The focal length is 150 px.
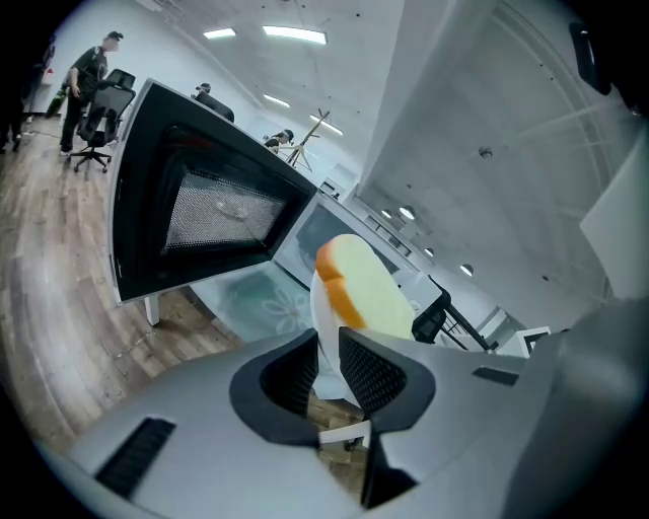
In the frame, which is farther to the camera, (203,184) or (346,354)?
(203,184)

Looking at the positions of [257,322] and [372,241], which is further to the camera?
[372,241]

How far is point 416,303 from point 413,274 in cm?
7.8

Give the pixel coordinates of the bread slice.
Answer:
[367,293]

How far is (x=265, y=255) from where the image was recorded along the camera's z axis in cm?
38.1

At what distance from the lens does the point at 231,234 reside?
0.816 ft

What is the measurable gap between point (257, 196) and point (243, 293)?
7.69 inches

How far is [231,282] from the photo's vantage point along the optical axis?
29.0 centimetres

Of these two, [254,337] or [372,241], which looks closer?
[254,337]

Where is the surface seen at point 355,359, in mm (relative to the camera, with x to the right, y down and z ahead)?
(20, 68, 88)

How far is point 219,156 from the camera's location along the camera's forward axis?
134mm

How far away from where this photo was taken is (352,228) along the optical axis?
1.298 feet

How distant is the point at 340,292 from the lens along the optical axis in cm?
11.5

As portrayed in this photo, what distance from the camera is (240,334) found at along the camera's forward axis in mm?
299

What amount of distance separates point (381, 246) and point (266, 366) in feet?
1.251

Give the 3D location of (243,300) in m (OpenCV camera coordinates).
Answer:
(-0.167, 0.092, 0.286)

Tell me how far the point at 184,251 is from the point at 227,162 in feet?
0.451

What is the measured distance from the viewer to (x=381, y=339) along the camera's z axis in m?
0.084
